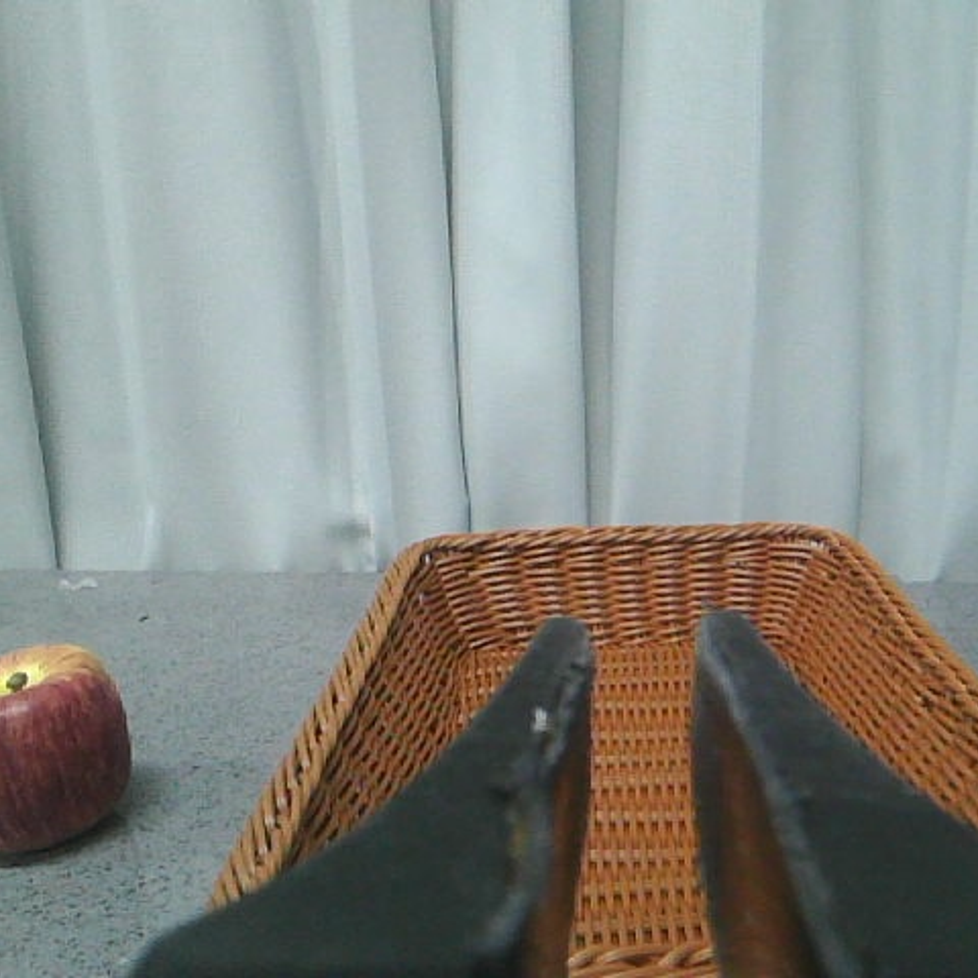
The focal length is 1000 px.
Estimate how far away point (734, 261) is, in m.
0.631
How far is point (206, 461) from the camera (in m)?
0.673
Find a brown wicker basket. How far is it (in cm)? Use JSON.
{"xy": [614, 540], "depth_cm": 54.5}
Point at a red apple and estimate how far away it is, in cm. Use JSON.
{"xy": [45, 744], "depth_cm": 36.3}
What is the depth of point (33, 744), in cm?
36.1
